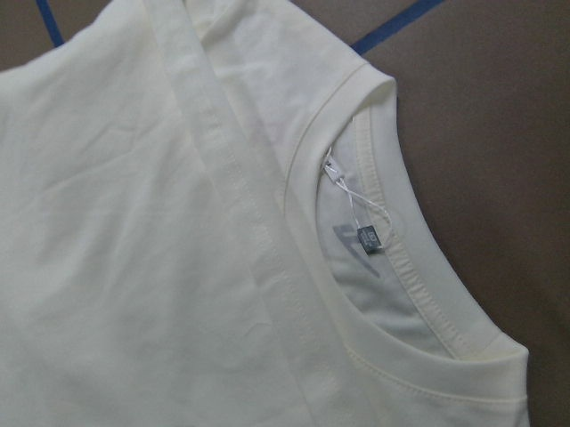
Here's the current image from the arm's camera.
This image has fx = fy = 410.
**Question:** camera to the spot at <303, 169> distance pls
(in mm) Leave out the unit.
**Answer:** 260

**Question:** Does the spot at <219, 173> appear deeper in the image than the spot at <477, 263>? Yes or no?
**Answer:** yes

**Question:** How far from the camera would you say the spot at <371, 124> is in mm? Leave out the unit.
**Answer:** 249

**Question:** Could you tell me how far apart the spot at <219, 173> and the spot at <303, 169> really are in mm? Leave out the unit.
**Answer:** 56

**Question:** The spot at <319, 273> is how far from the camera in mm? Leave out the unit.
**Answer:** 251

